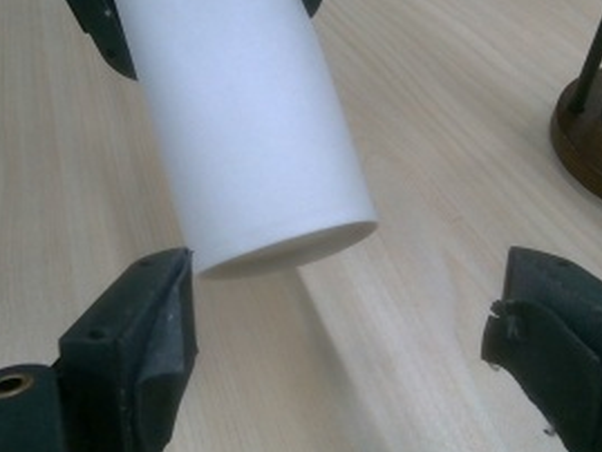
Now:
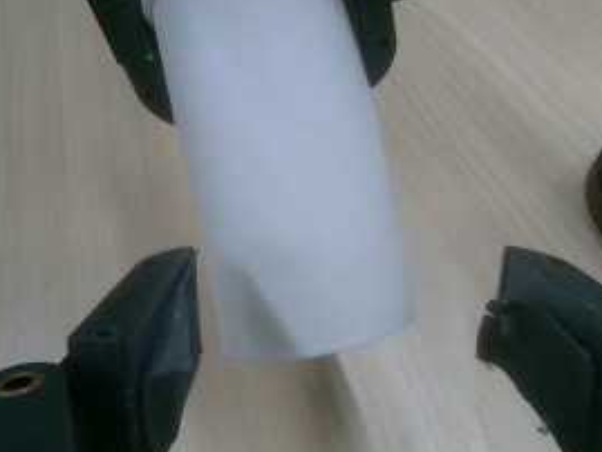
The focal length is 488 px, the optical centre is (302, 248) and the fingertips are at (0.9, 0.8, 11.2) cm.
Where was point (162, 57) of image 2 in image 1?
[123, 13]
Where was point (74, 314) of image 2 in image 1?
[73, 288]
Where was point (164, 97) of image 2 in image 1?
[125, 53]
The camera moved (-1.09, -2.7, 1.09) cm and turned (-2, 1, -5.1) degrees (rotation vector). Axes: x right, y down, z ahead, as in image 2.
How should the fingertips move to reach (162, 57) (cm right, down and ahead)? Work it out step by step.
Match in image 1: (123, 13)
Lens distortion: small
With the camera's turn undone = (123, 13) rotated by (2, -1, 5.1) degrees = (133, -26)
Disparity in y = -26 - 57 = -83 px
Pixels from centre = -26 - 248 = -274 px
Depth = (focal length * move down - pixels from centre * move ahead) / disparity = (488 * (-2.7) - (-274) * 1.09) / (-83) = (-1317.6 - (-298.66)) / (-83) = -1018.94 / (-83) = 12.3 cm
Right of the camera = (x - centre x) * depth / focal length = (162 - 302) * 12.3 / 488 = -3.5 cm
Down from the camera = (y - centre y) * depth / focal length = (57 - 248) * 12.3 / 488 = -4.8 cm
Offset = (right, down, depth) - fingertips = (-3.5, -4.8, 12.3) - (0.9, 0.8, 11.2) = (-4.4, -5.6, 1.1) cm
Between the fingers? no
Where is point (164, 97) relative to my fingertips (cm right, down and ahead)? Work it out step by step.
Match in image 1: (125, 53)
Lens distortion: small
With the camera's turn undone = (125, 53) rotated by (2, -1, 5.1) degrees = (132, 16)
Disparity in y = 16 - 97 = -81 px
Pixels from centre = 16 - 248 = -232 px
Depth = (focal length * move down - pixels from centre * move ahead) / disparity = (488 * (-2.7) - (-232) * 1.09) / (-81) = (-1317.6 - (-252.88)) / (-81) = -1064.72 / (-81) = 13.1 cm
Right of the camera = (x - centre x) * depth / focal length = (164 - 302) * 13.1 / 488 = -3.7 cm
Down from the camera = (y - centre y) * depth / focal length = (97 - 248) * 13.1 / 488 = -4.1 cm
Offset = (right, down, depth) - fingertips = (-3.7, -4.1, 13.1) - (0.9, 0.8, 11.2) = (-4.6, -4.9, 1.9) cm
Between the fingers? no
